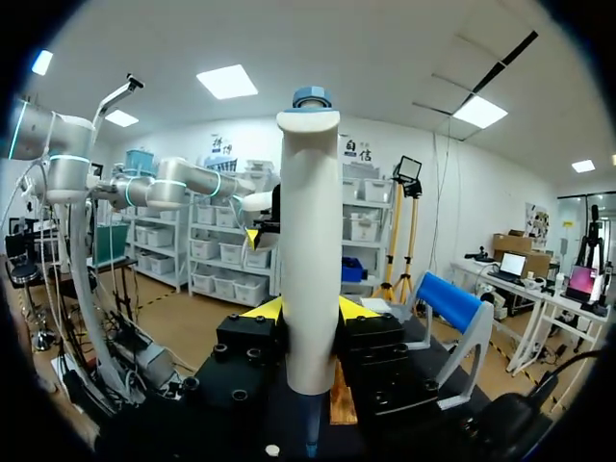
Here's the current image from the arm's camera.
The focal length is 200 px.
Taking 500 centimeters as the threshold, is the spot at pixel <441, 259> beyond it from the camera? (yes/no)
No
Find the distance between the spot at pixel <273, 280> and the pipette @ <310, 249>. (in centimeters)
I'd say 219.2 centimeters.
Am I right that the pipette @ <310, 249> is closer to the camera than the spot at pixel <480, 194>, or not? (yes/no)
Yes
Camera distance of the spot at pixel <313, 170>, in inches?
It's roughly 2.6 inches from the lens.
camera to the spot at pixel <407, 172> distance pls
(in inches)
Maybe 71.0 inches.
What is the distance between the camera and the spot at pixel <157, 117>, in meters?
2.315 meters.
